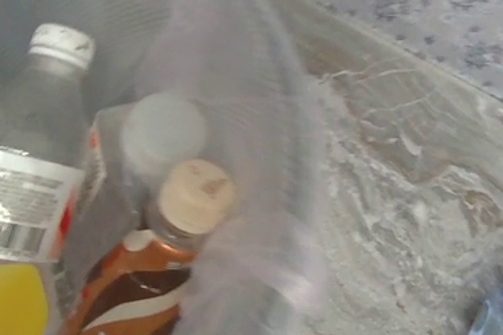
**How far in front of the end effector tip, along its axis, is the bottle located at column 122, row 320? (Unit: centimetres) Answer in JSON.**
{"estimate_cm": 11.2}

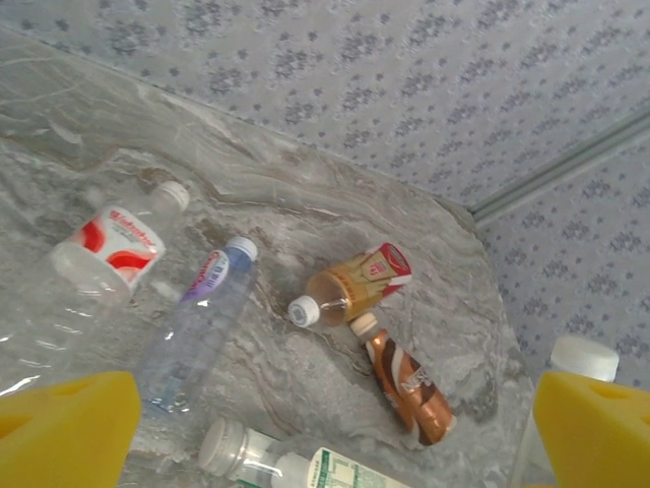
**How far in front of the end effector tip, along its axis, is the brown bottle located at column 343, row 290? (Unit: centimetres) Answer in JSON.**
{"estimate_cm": 30.1}

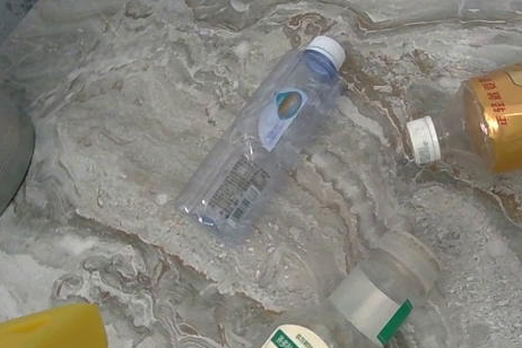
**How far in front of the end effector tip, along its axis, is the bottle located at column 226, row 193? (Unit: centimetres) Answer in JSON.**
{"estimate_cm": 18.7}

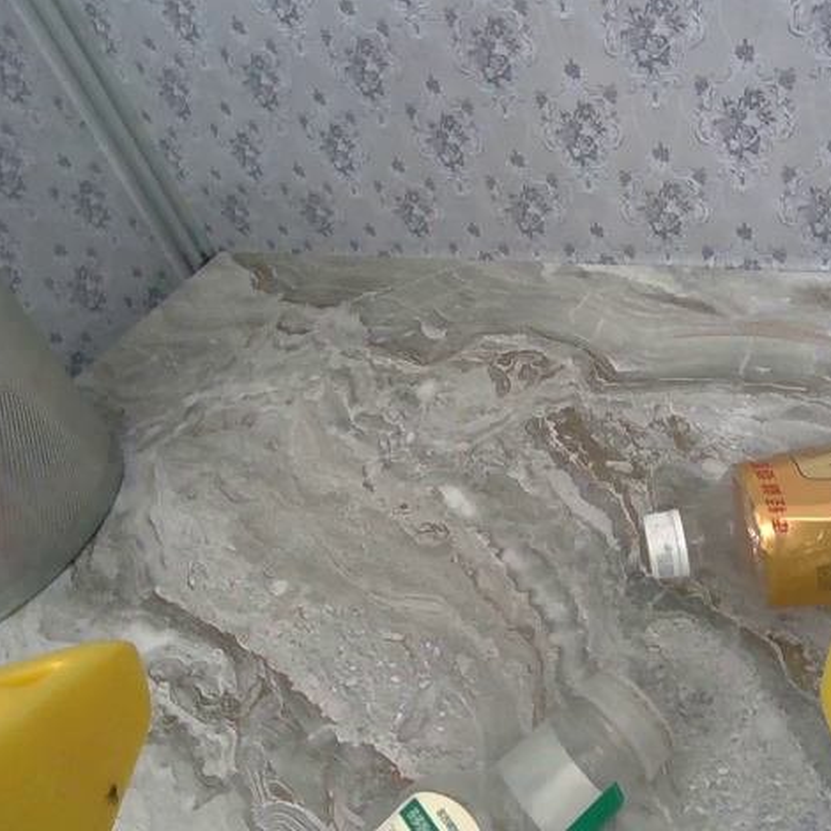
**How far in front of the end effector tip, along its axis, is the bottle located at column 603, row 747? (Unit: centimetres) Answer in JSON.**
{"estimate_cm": 10.3}

